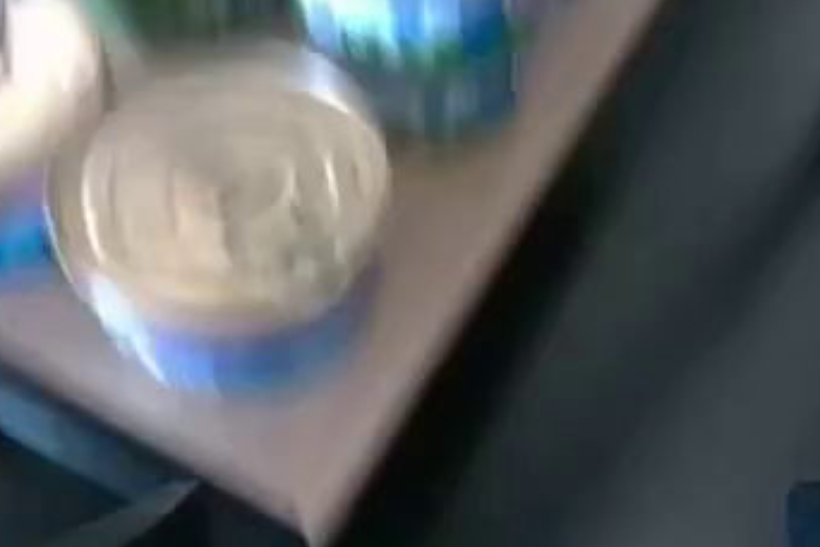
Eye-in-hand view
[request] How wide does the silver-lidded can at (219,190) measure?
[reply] I'd put it at 3.7 inches.
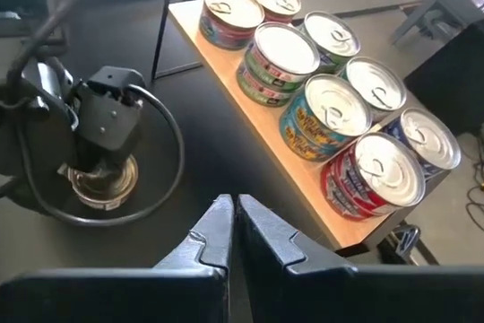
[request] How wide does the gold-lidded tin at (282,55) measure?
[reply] I'd put it at 3.1 inches.
